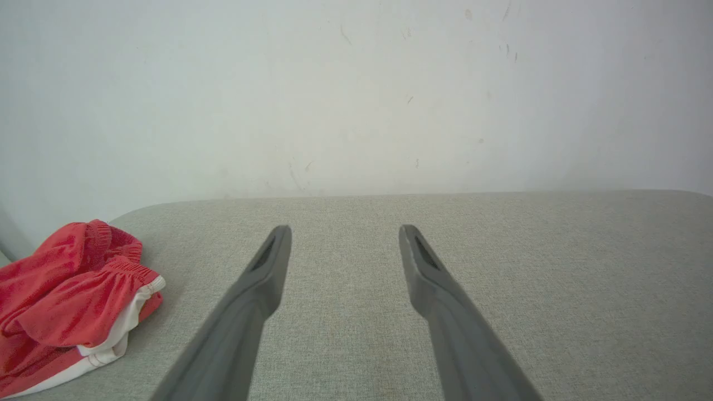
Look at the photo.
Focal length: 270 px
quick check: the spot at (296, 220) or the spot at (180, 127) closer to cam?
the spot at (296, 220)
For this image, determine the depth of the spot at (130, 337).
9.4 inches
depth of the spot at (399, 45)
18.1 inches
